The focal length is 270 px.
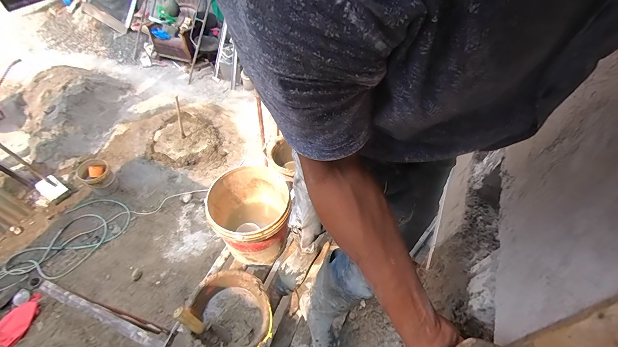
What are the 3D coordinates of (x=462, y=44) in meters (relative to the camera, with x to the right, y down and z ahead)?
(0.088, -0.074, 0.155)

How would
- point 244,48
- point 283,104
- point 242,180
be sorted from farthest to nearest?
point 242,180 > point 283,104 > point 244,48

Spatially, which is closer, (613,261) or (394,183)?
(613,261)

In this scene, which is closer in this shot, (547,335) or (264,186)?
(547,335)

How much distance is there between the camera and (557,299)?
0.32 metres

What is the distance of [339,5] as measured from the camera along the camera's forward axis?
12.3 cm

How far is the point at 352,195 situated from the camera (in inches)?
12.63

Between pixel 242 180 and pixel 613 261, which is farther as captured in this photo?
pixel 242 180

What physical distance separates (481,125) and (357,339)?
276.6cm

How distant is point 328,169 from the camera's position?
30.8cm

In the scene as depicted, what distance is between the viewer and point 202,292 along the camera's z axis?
3.215 feet

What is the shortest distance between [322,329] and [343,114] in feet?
3.10

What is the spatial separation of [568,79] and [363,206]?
219 mm

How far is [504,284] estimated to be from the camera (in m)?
0.42

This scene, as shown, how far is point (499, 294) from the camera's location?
420 mm

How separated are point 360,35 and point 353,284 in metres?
0.67

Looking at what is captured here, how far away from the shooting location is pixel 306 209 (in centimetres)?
65.8

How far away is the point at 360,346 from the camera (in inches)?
97.61

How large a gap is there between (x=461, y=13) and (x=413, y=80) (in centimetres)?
4.0

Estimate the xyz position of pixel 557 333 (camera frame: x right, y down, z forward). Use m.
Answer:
(0.262, 0.168, 0.284)

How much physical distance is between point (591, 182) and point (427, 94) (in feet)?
1.10

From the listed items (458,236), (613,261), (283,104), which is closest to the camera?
(283,104)

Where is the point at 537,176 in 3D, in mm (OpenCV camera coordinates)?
(390, 5, 459)
